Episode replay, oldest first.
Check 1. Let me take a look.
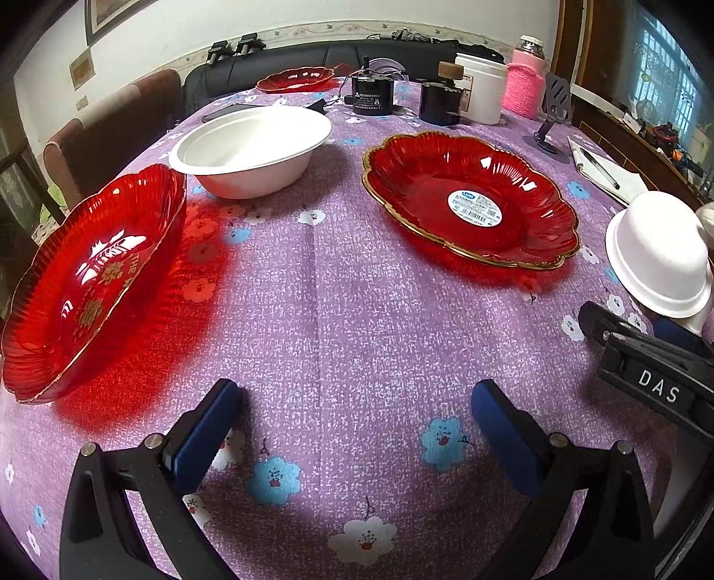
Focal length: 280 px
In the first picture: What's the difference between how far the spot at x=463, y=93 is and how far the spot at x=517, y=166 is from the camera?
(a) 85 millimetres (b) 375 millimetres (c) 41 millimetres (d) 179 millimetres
a
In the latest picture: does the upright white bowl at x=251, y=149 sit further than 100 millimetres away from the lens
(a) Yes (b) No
a
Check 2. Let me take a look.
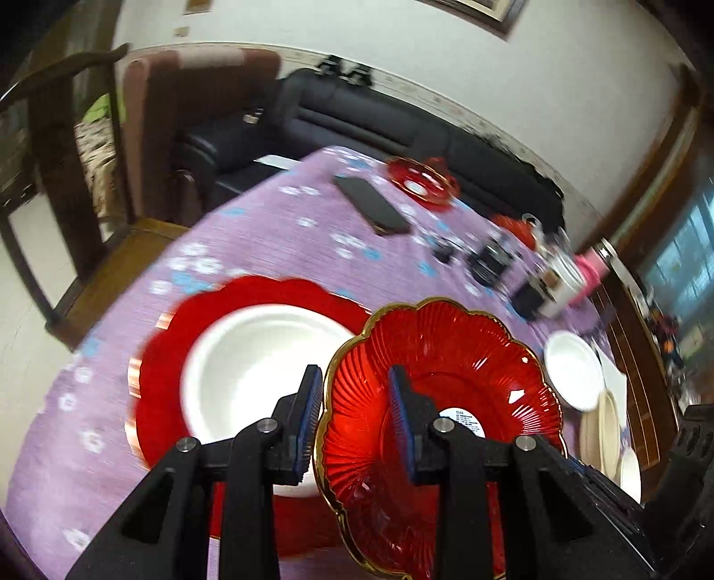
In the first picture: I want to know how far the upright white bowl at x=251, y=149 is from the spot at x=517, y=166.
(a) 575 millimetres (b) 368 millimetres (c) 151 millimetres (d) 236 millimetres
d
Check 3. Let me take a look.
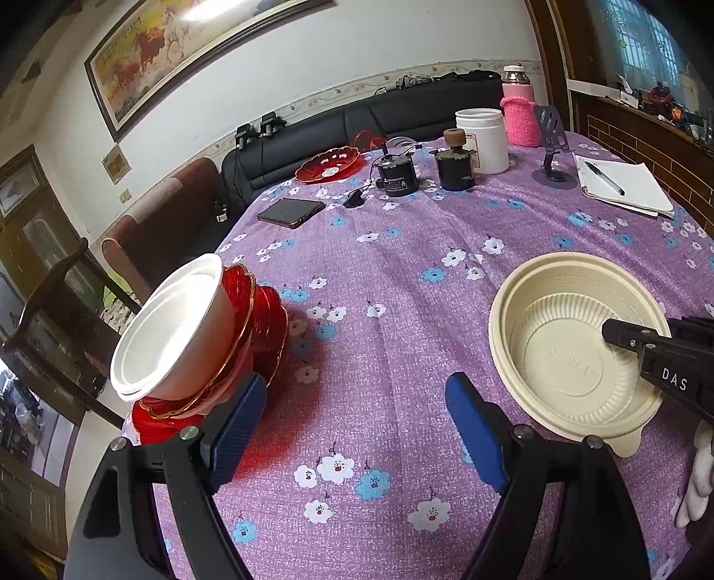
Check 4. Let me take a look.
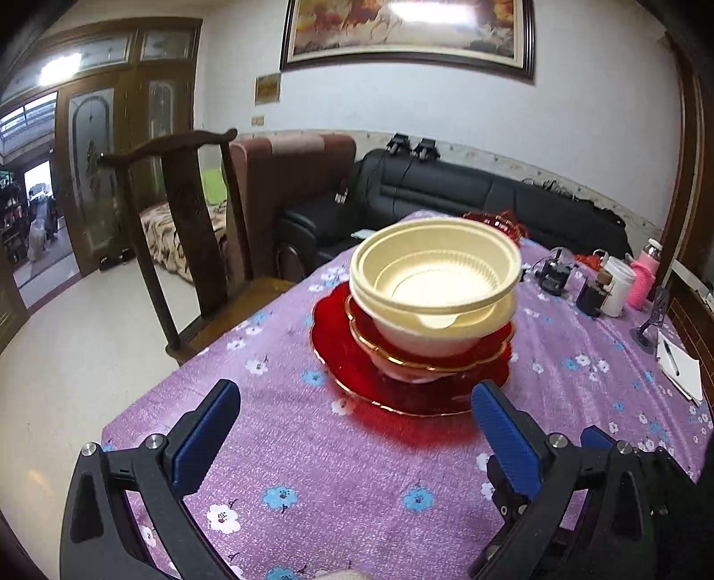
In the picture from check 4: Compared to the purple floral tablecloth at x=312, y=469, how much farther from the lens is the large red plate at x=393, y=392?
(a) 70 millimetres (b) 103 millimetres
a
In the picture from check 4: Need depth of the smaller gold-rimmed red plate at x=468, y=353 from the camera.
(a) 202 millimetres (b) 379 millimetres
a
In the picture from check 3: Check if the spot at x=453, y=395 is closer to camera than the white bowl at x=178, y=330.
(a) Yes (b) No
a
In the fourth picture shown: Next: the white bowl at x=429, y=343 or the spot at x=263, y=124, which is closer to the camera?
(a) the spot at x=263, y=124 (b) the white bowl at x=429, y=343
b
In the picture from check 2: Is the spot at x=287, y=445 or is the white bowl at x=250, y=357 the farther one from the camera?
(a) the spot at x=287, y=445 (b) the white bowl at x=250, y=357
b
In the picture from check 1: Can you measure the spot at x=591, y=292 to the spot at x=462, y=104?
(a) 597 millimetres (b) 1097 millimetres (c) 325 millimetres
c
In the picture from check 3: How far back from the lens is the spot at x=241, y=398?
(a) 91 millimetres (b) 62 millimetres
a
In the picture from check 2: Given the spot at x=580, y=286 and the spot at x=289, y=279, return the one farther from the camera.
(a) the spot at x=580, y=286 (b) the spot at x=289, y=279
a
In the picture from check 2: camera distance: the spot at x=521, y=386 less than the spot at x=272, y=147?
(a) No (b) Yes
b
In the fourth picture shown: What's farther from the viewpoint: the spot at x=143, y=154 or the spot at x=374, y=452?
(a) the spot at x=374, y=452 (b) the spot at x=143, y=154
b
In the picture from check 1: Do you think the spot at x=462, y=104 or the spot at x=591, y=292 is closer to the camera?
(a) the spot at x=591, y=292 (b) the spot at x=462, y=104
a
